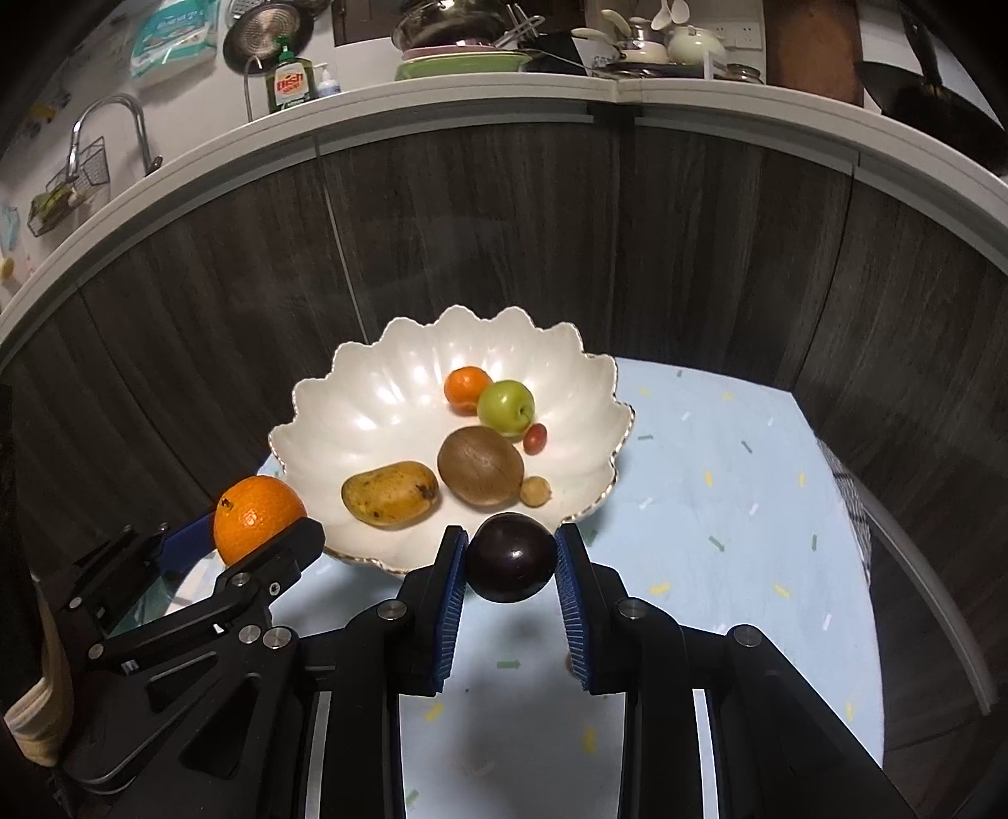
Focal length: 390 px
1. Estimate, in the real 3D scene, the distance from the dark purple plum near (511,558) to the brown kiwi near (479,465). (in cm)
About 15.9 cm, straight-line.
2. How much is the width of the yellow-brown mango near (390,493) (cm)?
Something like 4.6 cm.
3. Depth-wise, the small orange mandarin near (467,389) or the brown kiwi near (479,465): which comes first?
The brown kiwi, I think.
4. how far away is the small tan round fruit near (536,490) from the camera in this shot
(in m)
Its depth is about 0.277 m.
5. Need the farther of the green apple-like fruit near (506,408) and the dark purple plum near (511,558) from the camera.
The green apple-like fruit is further away.
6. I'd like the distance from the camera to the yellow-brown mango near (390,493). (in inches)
Its depth is about 10.3 in.
